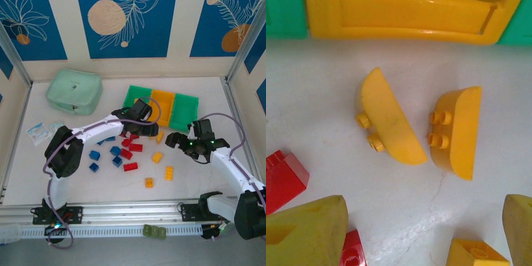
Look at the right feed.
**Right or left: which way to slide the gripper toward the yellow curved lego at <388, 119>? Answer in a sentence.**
To reach the yellow curved lego at <388, 119>, the hand has to go left.

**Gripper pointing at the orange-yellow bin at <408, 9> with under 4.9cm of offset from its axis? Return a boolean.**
False

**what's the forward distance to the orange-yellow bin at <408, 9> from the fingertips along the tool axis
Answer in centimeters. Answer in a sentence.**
In the gripper's forward direction, the gap from the tips to the orange-yellow bin at <408, 9> measures 7.6cm.

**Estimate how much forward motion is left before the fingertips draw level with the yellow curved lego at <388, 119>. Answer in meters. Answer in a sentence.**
The forward offset of the yellow curved lego at <388, 119> from the gripper's fingertips along the tool axis is 0.057m.

